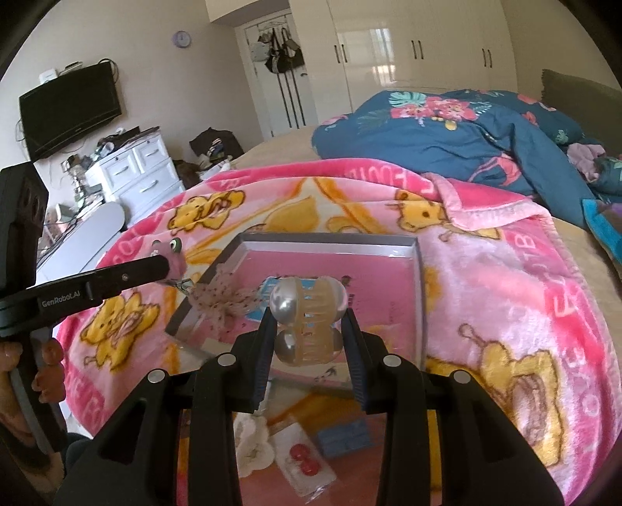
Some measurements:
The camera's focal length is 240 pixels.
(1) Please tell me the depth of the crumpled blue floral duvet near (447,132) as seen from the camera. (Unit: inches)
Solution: Around 16.2 in
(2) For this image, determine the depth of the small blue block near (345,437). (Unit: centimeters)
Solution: Around 15.5 cm
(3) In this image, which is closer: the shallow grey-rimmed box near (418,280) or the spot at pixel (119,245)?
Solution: The shallow grey-rimmed box near (418,280)
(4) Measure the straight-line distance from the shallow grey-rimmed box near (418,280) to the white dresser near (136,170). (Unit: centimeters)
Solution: Around 158.3 cm
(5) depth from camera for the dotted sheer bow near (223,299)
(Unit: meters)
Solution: Around 0.305 m
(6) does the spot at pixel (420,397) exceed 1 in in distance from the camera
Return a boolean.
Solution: True
